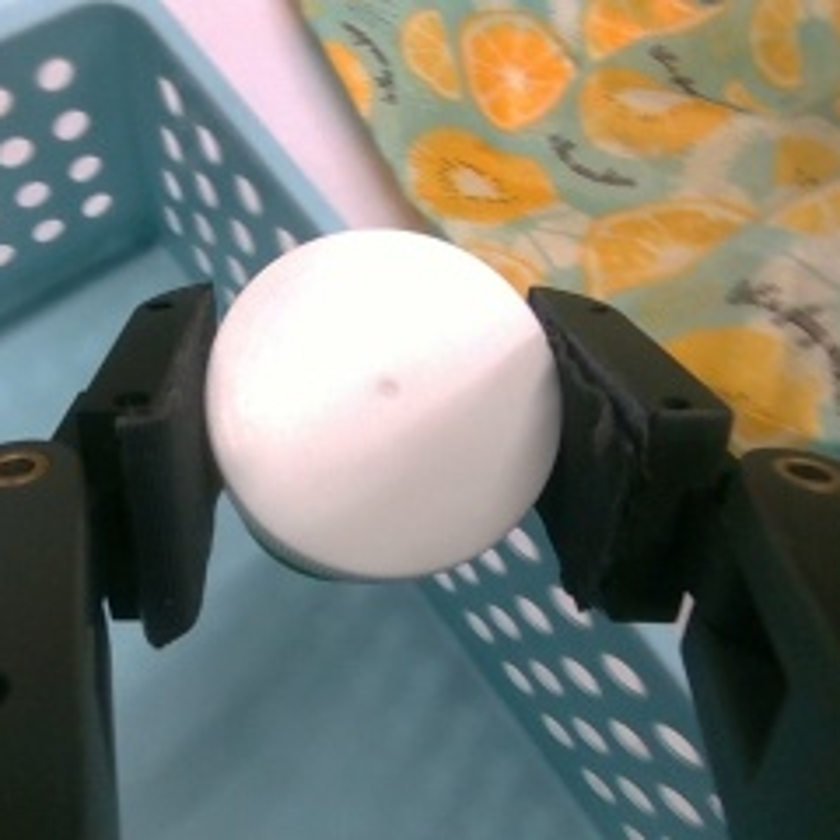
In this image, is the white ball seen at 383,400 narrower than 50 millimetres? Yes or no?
yes
